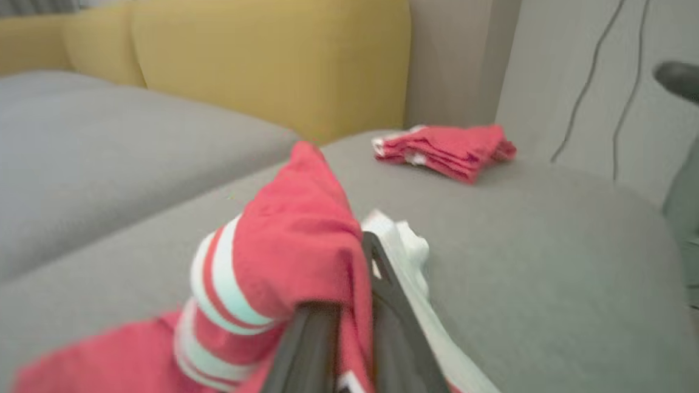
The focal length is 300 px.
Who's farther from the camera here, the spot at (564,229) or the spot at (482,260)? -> Measured from the camera, the farther of the spot at (564,229) and the spot at (482,260) is the spot at (564,229).
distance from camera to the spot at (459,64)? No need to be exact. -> Relative to the camera, the spot at (459,64) sits at a depth of 762 mm.
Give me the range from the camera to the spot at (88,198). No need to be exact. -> From where the picture was taken, the spot at (88,198) is about 411 mm away.
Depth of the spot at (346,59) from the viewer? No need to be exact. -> From where the picture was taken, the spot at (346,59) is about 635 mm away.
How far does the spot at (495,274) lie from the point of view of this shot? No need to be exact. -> Seen from the camera, the spot at (495,274) lies at a depth of 229 mm.
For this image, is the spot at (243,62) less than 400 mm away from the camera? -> nope
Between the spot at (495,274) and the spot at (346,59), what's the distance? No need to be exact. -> The distance separating the spot at (495,274) and the spot at (346,59) is roughly 547 mm.
